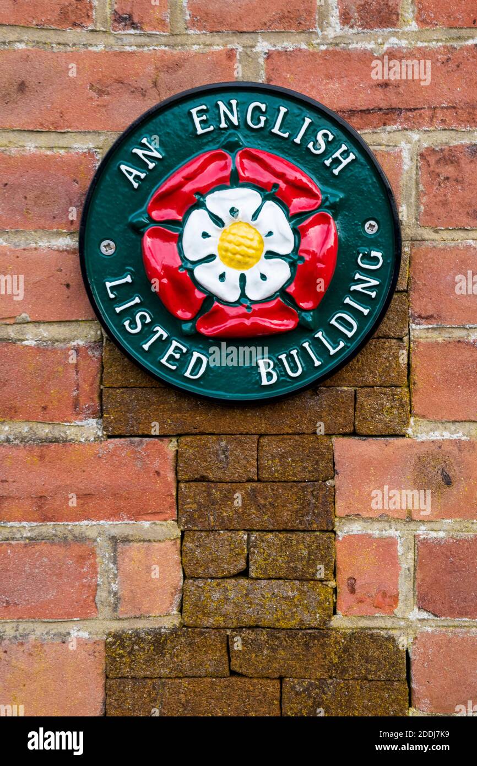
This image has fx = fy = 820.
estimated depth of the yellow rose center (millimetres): 622
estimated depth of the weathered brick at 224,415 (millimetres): 650
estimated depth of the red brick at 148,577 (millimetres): 653
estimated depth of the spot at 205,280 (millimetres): 625
